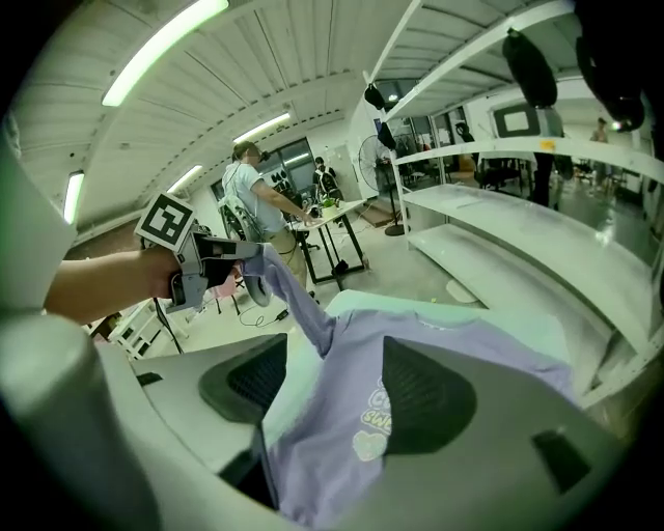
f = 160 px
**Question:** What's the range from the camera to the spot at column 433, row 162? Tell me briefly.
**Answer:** The depth is 339.1 cm.

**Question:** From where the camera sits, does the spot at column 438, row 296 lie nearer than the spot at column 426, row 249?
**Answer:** yes

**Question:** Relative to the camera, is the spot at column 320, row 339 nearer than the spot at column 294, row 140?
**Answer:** yes

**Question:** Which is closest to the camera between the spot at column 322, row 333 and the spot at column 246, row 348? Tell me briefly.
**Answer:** The spot at column 246, row 348, by the look of it.

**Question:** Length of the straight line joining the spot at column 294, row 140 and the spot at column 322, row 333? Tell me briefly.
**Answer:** Approximately 493.4 cm.

